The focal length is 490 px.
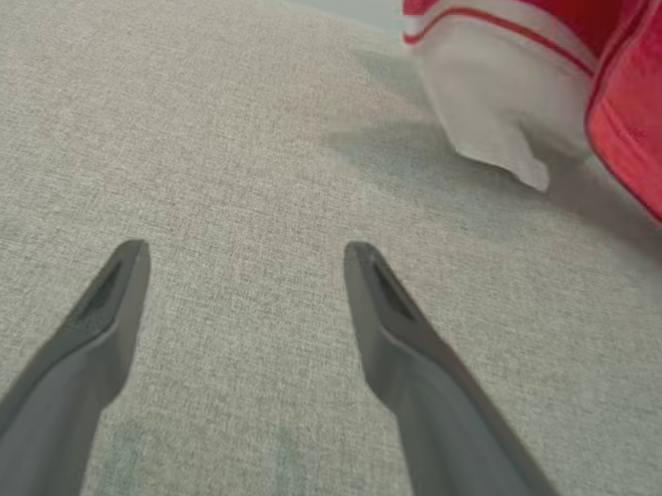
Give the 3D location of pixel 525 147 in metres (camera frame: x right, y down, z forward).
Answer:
(0.095, -0.050, 0.258)

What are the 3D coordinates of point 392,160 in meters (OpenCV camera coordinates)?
(0.031, -0.045, 0.257)

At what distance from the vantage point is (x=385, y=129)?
27.6 centimetres

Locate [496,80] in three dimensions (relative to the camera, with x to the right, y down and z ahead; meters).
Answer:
(0.076, -0.079, 0.240)

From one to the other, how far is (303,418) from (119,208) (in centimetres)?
10.5

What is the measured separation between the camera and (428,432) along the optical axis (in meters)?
0.07

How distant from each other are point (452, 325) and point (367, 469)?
68mm

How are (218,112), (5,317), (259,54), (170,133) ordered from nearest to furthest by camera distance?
(5,317) < (170,133) < (218,112) < (259,54)

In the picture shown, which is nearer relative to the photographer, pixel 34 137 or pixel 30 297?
pixel 30 297

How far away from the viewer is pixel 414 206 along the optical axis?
0.24 metres

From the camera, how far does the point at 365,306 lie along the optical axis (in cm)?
9.2

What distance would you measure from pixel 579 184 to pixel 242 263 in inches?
8.06

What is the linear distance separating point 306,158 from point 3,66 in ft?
0.54

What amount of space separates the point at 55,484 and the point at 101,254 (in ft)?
0.39

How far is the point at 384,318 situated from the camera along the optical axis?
3.33 inches

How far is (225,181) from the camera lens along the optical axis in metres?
0.21

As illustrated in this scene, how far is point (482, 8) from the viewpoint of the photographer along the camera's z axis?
0.750ft

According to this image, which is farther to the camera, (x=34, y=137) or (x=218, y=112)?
(x=218, y=112)

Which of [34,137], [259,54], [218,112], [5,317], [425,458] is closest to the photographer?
[425,458]

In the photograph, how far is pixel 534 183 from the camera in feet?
0.86

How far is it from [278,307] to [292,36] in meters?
0.23

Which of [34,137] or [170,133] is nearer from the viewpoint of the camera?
[34,137]

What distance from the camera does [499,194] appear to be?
264mm
